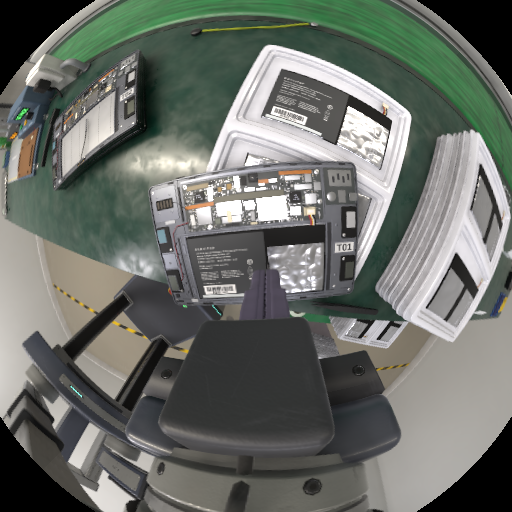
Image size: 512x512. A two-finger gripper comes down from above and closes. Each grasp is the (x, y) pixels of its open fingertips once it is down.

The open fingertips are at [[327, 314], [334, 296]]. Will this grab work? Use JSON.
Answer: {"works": true}

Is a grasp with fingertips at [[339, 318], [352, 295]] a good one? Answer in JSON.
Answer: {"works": true}

